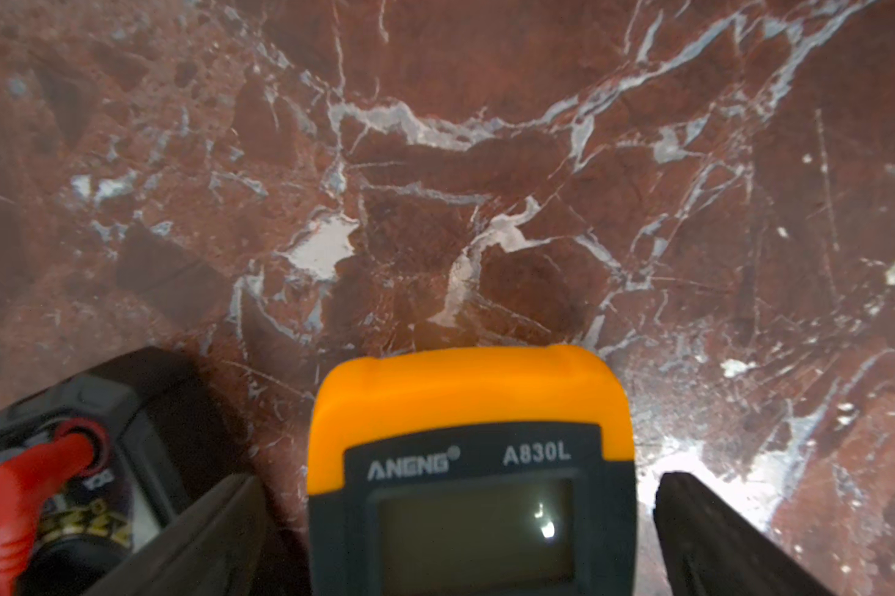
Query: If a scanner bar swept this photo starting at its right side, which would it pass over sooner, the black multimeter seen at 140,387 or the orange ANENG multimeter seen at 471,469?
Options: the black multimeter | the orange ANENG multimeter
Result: the orange ANENG multimeter
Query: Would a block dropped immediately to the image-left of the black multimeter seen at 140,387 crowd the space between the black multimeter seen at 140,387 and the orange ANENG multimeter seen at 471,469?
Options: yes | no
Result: no
